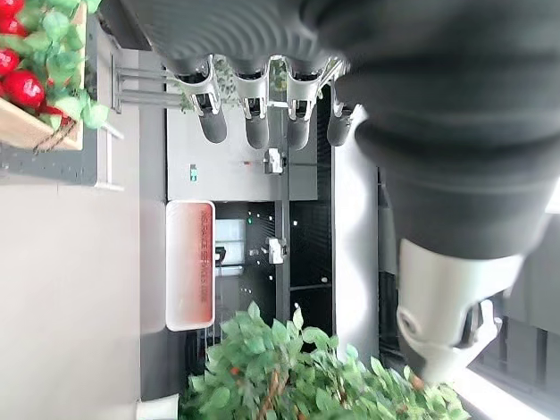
Any idea how far the point at x=442, y=194 is from the point at x=513, y=188 (centimetres)?
=> 1.4 cm
Identify whichever of the point at x=442, y=194 and the point at x=207, y=120 lies farther from the camera.
[A] the point at x=442, y=194
[B] the point at x=207, y=120
=> B
is the camera less than 5 cm away from the point at x=464, y=315
[A] No
[B] Yes
=> A
Distance of the point at x=200, y=105 relative to the point at x=207, y=120 (centimetres)?
=> 2.4 cm
